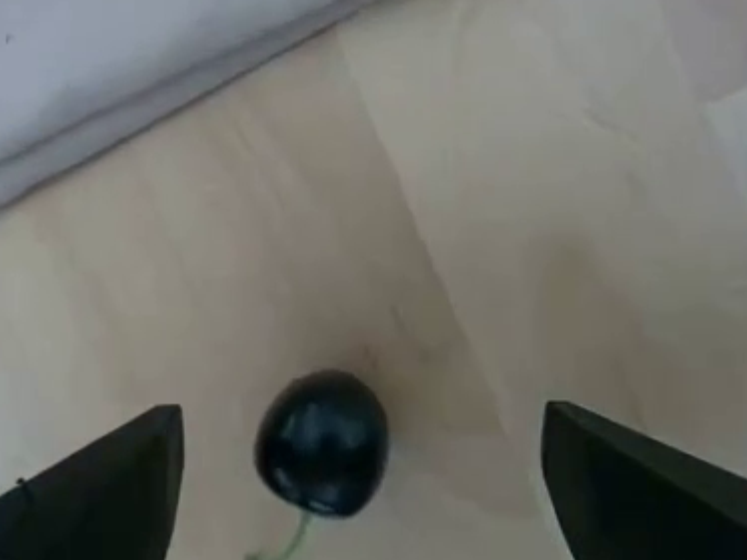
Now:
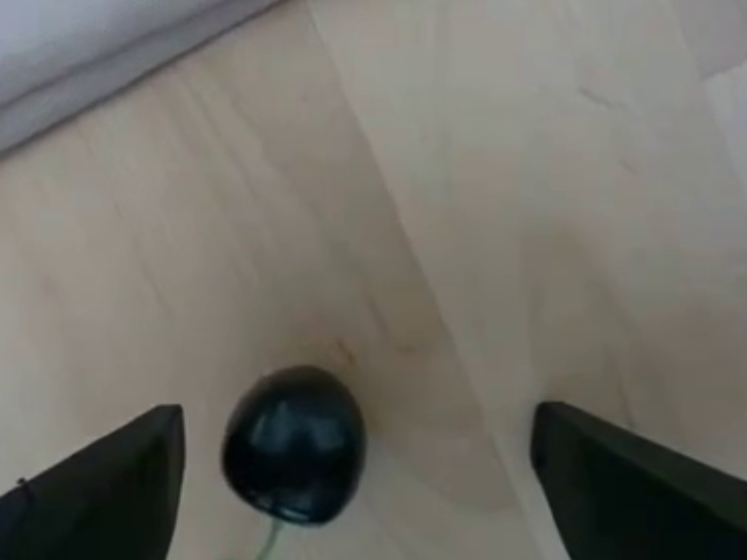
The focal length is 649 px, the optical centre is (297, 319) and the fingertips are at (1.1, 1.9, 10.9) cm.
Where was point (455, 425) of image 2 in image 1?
[471, 425]
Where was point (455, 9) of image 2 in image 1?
[471, 41]
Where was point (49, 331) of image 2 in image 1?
[102, 336]
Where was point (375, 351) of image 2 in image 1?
[397, 356]
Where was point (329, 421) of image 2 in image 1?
[355, 421]
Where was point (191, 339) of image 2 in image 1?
[228, 345]
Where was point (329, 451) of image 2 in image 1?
[354, 448]
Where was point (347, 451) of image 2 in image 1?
[370, 448]
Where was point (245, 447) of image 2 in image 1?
[276, 444]
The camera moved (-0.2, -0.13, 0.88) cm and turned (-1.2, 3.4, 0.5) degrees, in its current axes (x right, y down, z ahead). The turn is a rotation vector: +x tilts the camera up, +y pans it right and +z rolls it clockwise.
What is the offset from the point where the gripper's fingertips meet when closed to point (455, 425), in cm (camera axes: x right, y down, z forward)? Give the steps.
Same point in image 1: (471, 425)
Lens distortion: small
Without the rotation = (471, 425) rotated by (1.2, -3.4, -0.5) degrees = (431, 408)
Disparity in x = 431 - 455 = -24 px
Pixels from centre = 431 - 297 = 134 px
Depth = (focal length * move right - pixels from centre * move ahead) / disparity = (649 * (-0.2) - 134 * 0.88) / (-24) = (-129.8 - 117.92) / (-24) = -247.72 / (-24) = 10.3 cm
Right of the camera = (x - centre x) * depth / focal length = (455 - 297) * 10.3 / 649 = 2.5 cm
Down from the camera = (y - centre y) * depth / focal length = (425 - 319) * 10.3 / 649 = 1.7 cm
Offset = (right, down, depth) - fingertips = (2.5, 1.7, 10.3) - (1.1, 1.9, 10.9) = (1.4, -0.2, -0.6) cm
Between the fingers? yes
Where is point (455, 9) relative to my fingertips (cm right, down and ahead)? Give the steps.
Same point in image 1: (471, 41)
Lens distortion: small
Without the rotation = (471, 41) rotated by (1.2, -3.4, -0.5) degrees = (429, 27)
Disparity in x = 429 - 455 = -26 px
Pixels from centre = 429 - 297 = 132 px
Depth = (focal length * move right - pixels from centre * move ahead) / disparity = (649 * (-0.2) - 132 * 0.88) / (-26) = (-129.8 - 116.16) / (-26) = -245.96 / (-26) = 9.5 cm
Right of the camera = (x - centre x) * depth / focal length = (455 - 297) * 9.5 / 649 = 2.3 cm
Down from the camera = (y - centre y) * depth / focal length = (9 - 319) * 9.5 / 649 = -4.5 cm
Offset = (right, down, depth) - fingertips = (2.3, -4.5, 9.5) - (1.1, 1.9, 10.9) = (1.2, -6.4, -1.4) cm
Between the fingers? no
